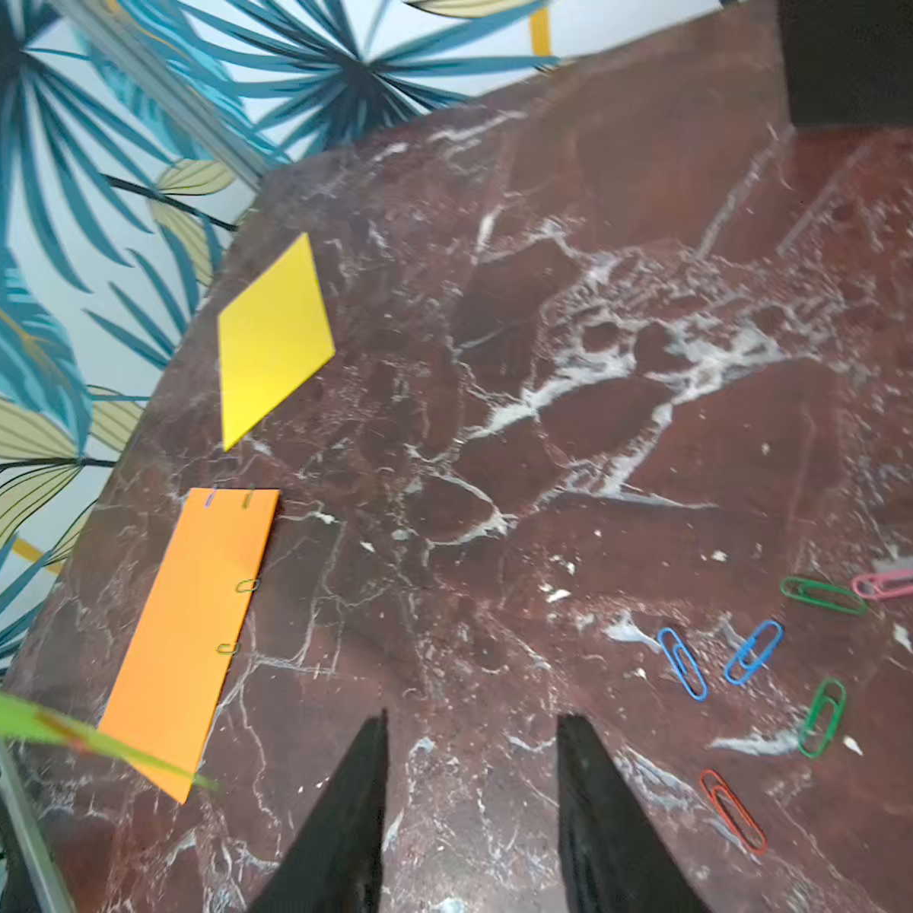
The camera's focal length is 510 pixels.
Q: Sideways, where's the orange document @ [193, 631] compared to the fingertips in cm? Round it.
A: For the orange document @ [193, 631]: 23 cm to the left.
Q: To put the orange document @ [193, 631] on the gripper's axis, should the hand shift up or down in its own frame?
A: To aim directly at the orange document @ [193, 631], the end effector must shift, in its own frame, down.
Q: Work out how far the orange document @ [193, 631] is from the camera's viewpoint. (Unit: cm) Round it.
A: Roughly 41 cm from the viewpoint.
